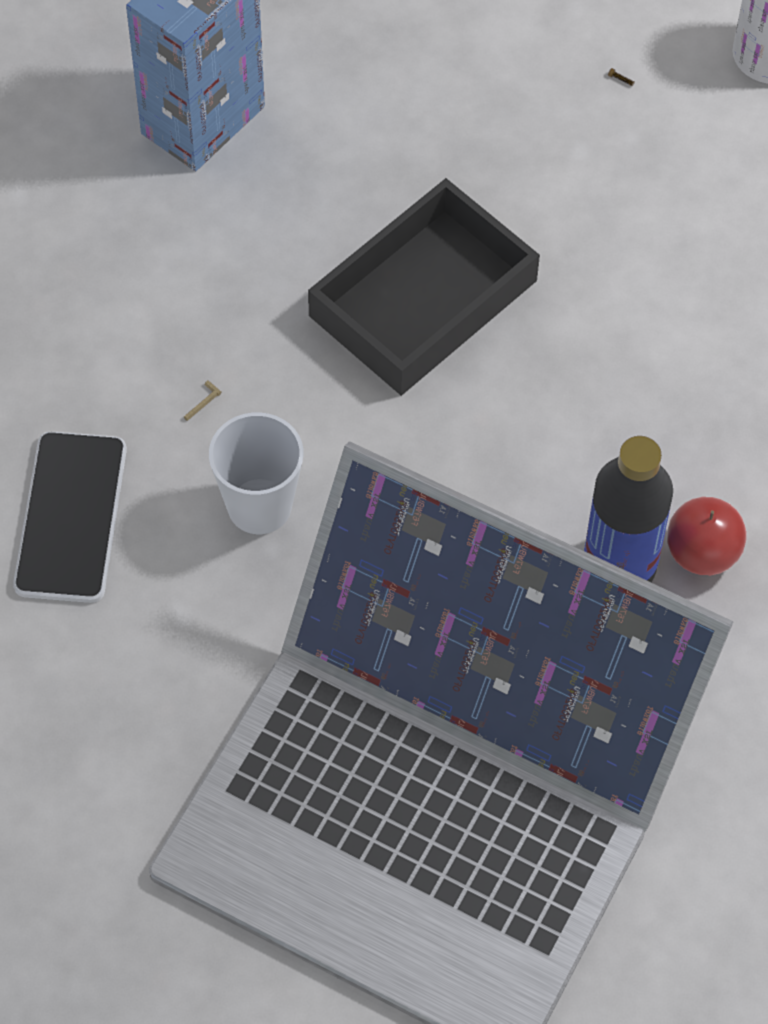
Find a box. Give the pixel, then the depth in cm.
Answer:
(196, 72), 208.9 cm

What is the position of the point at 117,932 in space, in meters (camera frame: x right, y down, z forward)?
(-0.190, 0.300, 1.874)

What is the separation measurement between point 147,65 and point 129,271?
0.17 metres

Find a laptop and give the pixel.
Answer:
(445,753)

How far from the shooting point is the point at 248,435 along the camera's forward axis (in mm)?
2002

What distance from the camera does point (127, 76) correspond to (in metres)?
2.24

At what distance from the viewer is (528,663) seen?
1.89m

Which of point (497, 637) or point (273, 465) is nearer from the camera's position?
point (497, 637)

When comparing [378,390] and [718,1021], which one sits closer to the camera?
[718,1021]

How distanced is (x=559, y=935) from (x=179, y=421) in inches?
20.28

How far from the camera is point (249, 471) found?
203.8 cm

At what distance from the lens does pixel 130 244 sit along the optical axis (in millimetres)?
2157

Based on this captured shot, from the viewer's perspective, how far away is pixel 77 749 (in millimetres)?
1942

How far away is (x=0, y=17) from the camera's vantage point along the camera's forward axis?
226.9cm

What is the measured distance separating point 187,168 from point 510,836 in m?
0.65

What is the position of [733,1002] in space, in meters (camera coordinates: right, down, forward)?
(0.246, 0.346, 1.854)

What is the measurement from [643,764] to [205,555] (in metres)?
0.38

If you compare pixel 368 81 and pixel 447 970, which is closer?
pixel 447 970

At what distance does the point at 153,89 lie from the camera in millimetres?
2136
